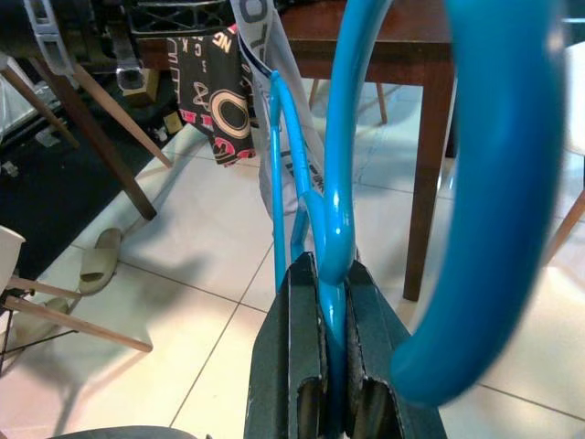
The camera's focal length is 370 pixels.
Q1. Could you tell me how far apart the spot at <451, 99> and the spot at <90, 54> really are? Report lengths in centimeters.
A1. 46.7 cm

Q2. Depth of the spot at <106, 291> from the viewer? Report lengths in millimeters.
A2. 1140 mm

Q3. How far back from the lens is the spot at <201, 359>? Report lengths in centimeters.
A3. 92.8 cm

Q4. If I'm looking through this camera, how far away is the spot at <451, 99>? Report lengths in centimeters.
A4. 51.7 cm

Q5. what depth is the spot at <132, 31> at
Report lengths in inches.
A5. 7.8 in

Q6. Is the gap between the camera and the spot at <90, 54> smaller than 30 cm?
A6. Yes

